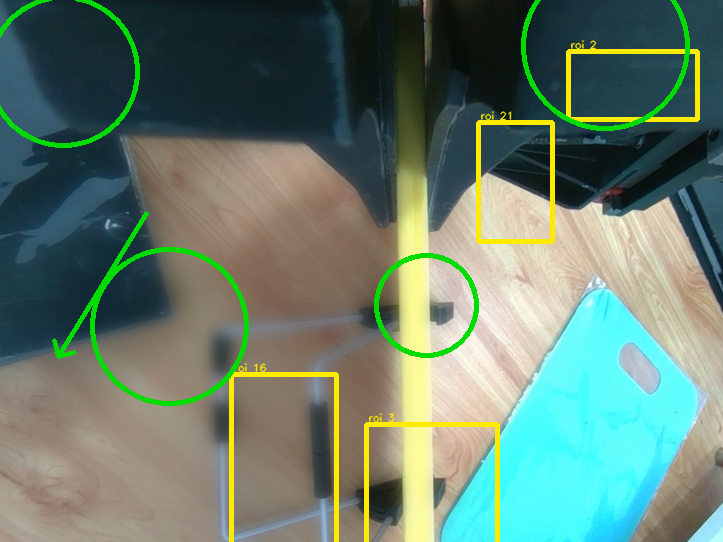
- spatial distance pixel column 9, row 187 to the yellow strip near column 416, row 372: 0.28 metres
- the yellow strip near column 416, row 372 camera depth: 0.11 metres
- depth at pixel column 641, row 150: 0.18 metres
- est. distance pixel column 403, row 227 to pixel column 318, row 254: 0.26 metres
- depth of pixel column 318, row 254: 0.36 metres
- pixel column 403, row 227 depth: 0.11 metres
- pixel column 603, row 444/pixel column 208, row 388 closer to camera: Pixel column 208, row 388
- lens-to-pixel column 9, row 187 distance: 0.29 metres
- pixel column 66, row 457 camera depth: 0.32 metres
